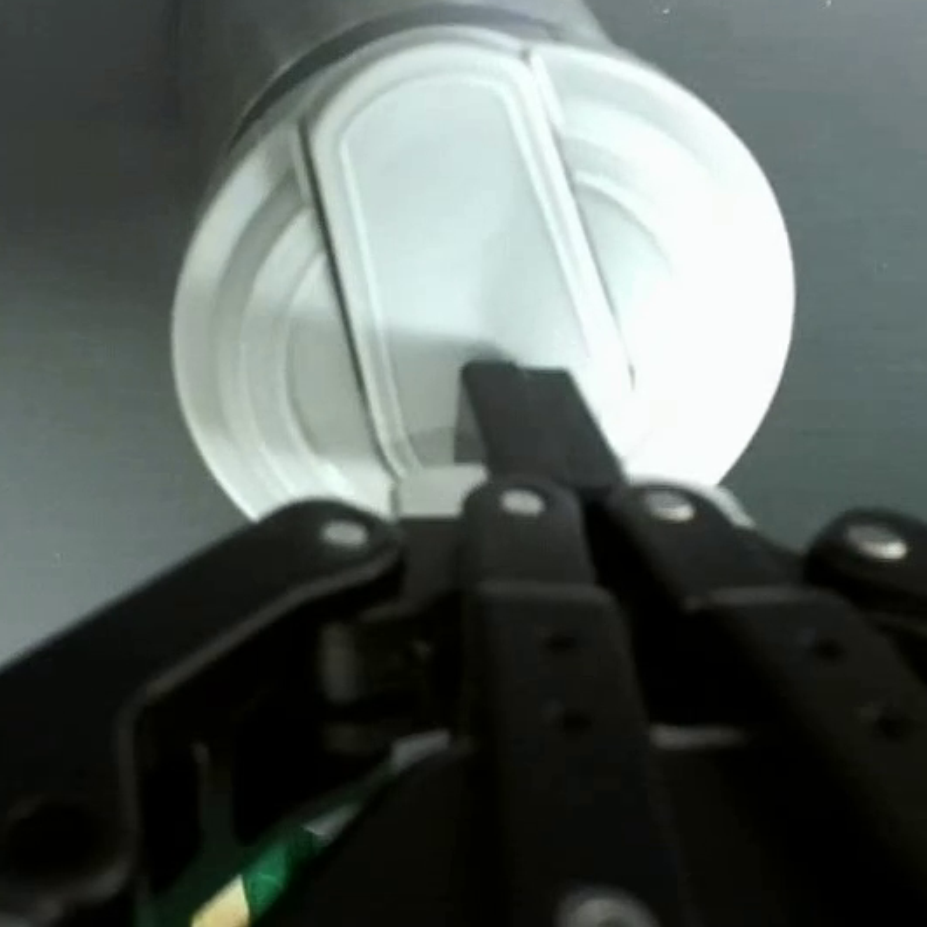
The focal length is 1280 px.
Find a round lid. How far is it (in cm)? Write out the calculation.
Location: (491, 199)
Edges: (178, 285), (785, 238)
Span in pixels = sqrt((785 - 178)^2 + (285 - 238)^2) = 609 px
Real span: about 9.3 cm
Distance = focal length * real span / span in pixels = 1280 * 9.3 / 609 = 19.5 cm
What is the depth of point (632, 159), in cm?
19.0
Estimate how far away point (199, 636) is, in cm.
10.4
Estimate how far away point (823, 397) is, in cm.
47.1
